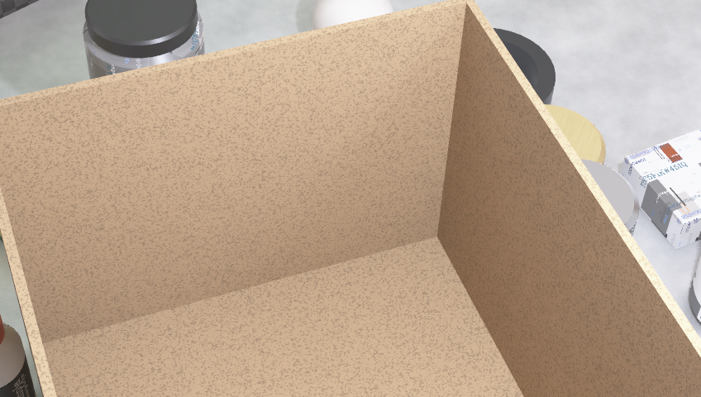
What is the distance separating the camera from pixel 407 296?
3.002ft

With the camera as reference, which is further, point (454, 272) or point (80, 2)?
point (80, 2)

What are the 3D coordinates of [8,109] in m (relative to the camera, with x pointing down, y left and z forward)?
(-0.049, 0.187, 0.723)

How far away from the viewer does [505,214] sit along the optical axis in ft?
2.673

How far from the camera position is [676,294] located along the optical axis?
928 mm

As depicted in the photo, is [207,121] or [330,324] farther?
[330,324]

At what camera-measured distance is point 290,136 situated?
82.0 cm

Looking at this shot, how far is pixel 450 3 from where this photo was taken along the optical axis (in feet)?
2.591

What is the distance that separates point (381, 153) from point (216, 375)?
181mm

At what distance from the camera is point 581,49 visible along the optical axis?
109.8 cm

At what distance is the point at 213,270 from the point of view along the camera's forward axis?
888 millimetres

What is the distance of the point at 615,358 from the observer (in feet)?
2.340

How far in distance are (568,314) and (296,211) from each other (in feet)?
0.677

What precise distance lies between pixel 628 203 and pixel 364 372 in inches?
8.04

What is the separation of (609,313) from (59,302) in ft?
1.179

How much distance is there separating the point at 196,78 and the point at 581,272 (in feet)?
0.800

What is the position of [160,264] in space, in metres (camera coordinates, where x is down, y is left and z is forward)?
(0.043, 0.124, 0.864)

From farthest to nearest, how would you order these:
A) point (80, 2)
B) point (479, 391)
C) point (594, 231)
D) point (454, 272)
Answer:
point (80, 2)
point (454, 272)
point (479, 391)
point (594, 231)

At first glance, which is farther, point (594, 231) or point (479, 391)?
point (479, 391)

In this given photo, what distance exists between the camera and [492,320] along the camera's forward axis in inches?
34.83

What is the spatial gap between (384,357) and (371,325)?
0.028 metres

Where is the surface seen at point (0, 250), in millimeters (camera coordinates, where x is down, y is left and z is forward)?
(37, 248, 935)

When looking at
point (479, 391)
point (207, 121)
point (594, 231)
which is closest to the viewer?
point (594, 231)
